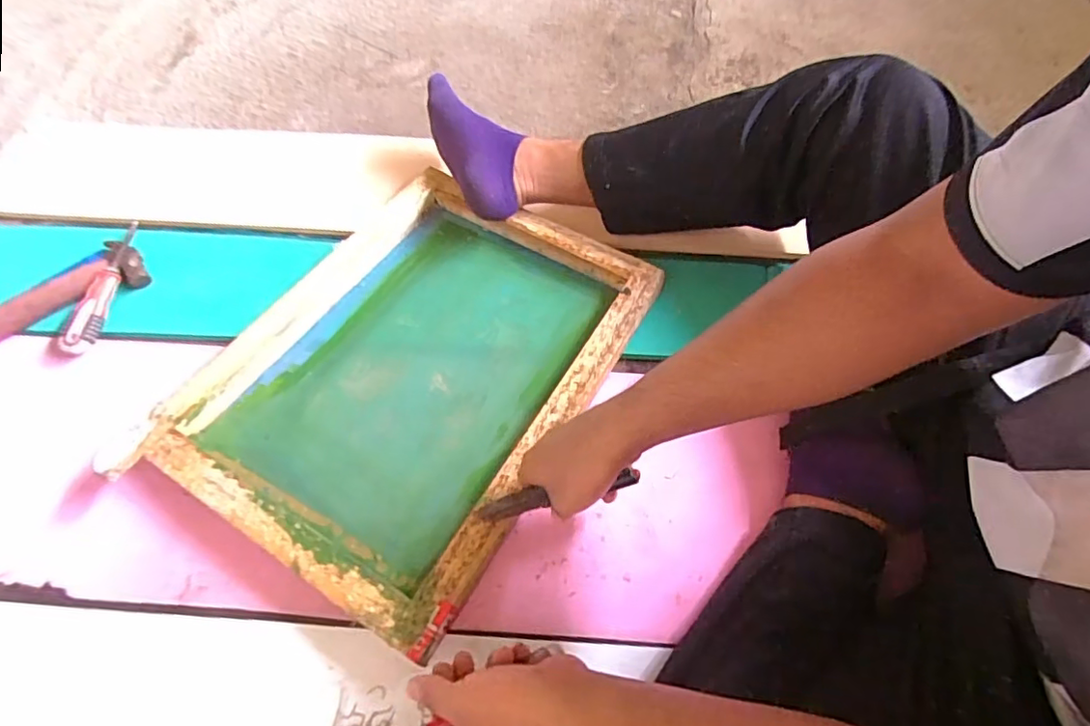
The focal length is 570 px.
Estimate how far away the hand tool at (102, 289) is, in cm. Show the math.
Edges: (138, 222), (67, 355)
Actual span across the line of sight: about 18.4 cm
Span in pixels = sqrt((138 - 67)^2 + (355 - 222)^2) = 151 px
Distance from the camera = focal length * actual span / span in pixels = 570 * 18.4 / 151 = 69.5 cm
